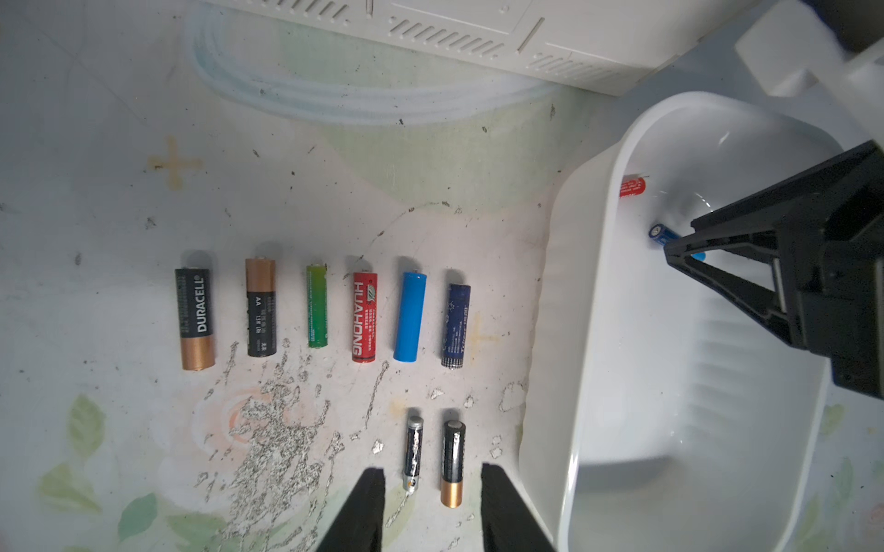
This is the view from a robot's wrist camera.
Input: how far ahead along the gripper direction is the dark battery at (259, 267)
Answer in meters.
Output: 0.084 m from the fingertips.
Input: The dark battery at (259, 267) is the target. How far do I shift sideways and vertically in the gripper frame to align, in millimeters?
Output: Shift 89 mm left and 27 mm up.
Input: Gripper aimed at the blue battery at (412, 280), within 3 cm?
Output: yes
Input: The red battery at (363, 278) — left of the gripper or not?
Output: yes
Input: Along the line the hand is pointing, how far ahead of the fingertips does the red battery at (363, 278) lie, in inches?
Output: Approximately 3.6 in.
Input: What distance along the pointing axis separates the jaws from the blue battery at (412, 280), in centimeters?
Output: 9.6 cm more.
